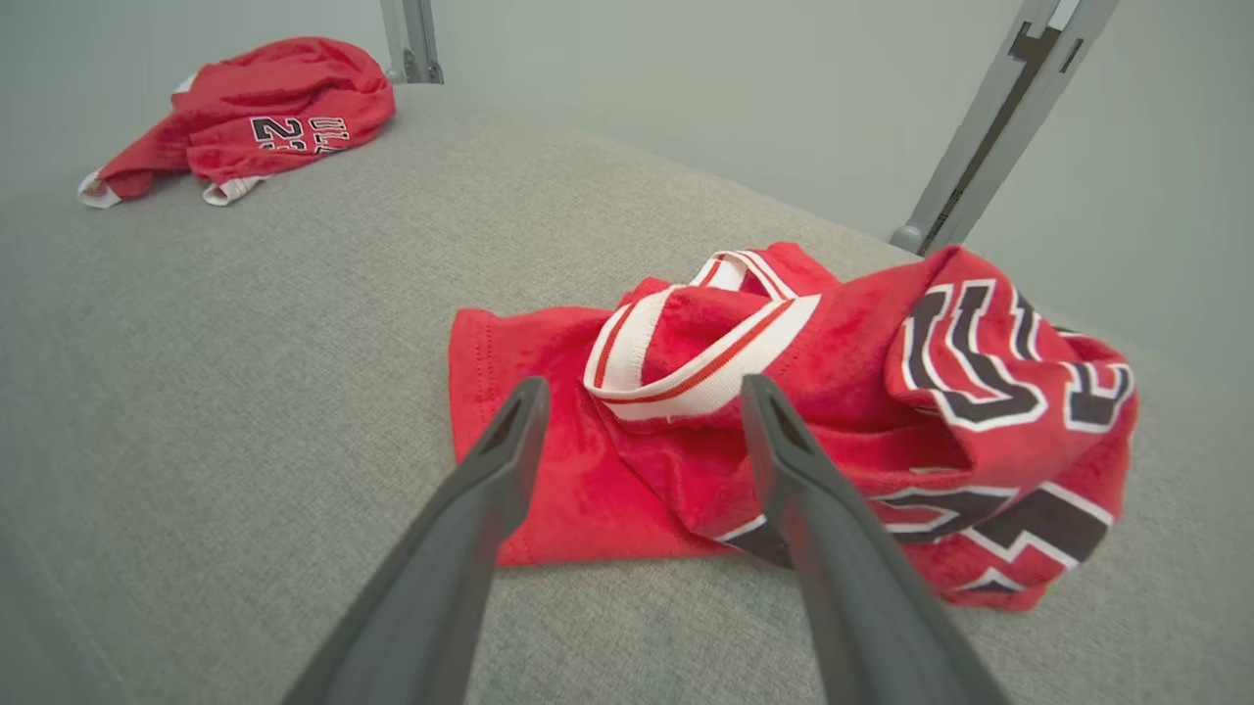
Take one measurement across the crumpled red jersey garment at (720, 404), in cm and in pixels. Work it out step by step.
Real size ≈ 22.0 cm
Edges: (450, 381), (1129, 441)
Size in the image = sqrt((1129 - 450)^2 + (441 - 381)^2) = 682 px
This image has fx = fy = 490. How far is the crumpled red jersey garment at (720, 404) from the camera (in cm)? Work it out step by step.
Distance from the camera = focal length * real size / size in the image = 490 * 22.0 / 682 = 15.8 cm
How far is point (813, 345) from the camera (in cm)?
15.6
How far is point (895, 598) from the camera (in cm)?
5.9
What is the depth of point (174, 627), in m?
0.164
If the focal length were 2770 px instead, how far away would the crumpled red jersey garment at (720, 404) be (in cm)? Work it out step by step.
Distance from the camera = focal length * real size / size in the image = 2770 * 22.0 / 682 = 89.4 cm
